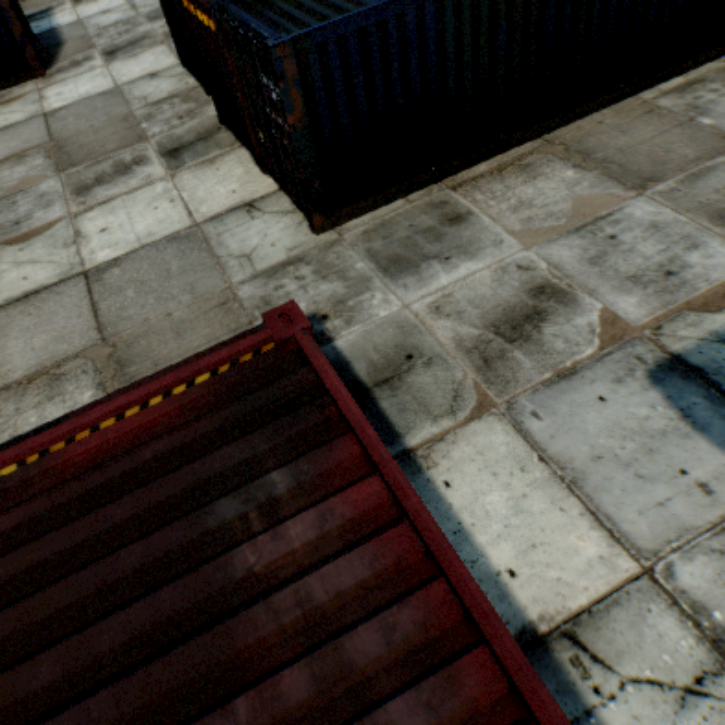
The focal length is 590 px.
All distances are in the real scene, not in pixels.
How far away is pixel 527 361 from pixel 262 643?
17.0 ft

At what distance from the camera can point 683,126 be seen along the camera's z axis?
32.1 ft

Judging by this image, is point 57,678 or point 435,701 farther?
point 57,678

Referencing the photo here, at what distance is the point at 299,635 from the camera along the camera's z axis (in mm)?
2665

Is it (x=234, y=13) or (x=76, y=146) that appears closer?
(x=234, y=13)

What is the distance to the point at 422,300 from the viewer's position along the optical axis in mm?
7987

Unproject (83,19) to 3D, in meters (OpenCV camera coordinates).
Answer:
(-10.17, -12.52, 19.64)

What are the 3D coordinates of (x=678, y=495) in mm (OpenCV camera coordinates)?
(2901, 1204, 5890)

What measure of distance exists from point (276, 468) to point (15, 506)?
151 centimetres

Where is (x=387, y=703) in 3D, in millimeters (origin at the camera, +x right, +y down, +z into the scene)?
(83, 1323, 2451)

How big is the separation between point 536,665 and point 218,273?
6556 millimetres

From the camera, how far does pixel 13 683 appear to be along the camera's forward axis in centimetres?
265

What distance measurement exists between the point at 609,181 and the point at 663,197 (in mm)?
800

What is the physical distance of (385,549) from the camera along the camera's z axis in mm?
2843

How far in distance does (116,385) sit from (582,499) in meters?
5.76

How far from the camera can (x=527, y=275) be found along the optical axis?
316 inches

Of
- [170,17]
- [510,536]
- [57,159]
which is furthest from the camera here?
[170,17]

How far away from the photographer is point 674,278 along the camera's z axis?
25.1ft

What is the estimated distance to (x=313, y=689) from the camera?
98.9 inches

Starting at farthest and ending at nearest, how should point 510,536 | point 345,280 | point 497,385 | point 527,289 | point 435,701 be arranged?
point 345,280, point 527,289, point 497,385, point 510,536, point 435,701

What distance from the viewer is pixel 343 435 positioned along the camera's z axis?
3275mm

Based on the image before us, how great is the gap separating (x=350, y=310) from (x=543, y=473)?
10.7 feet

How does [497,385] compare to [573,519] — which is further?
[497,385]
